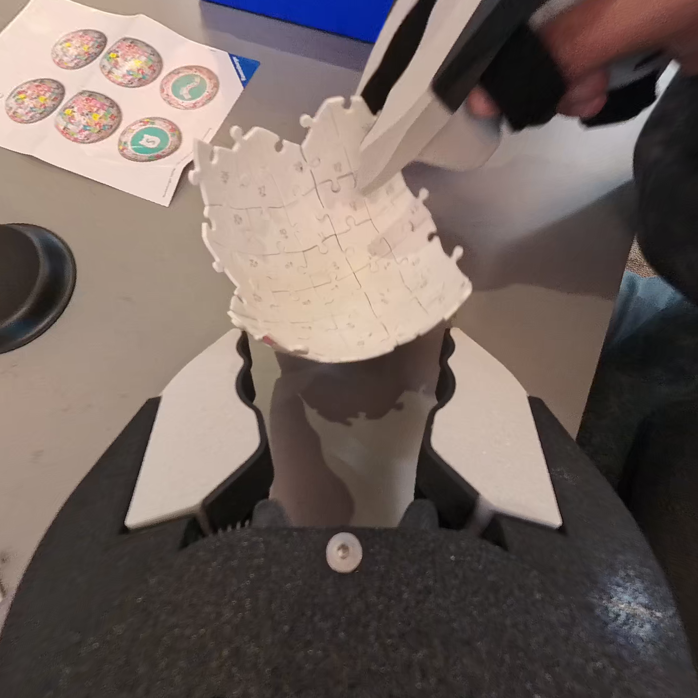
The offset in depth of the surface at (680, 372) relative to the surface at (241, 193) is 9 centimetres.
The offset in depth of the surface at (128, 240) relative to the surface at (233, 517) is 13 centimetres.
The offset in depth of the surface at (57, 449) relative to the surface at (217, 385) is 8 centimetres.
distance from the surface at (680, 372) to the surface at (57, 449) is roughly 44 centimetres
Between the surface at (241, 193) and the surface at (217, 385), the distance is 11 centimetres.
In camera coordinates, the surface at (22, 380) has a depth of 18 centimetres.
Going straight from the surface at (128, 240) to the surface at (233, 517) covers 21 centimetres.
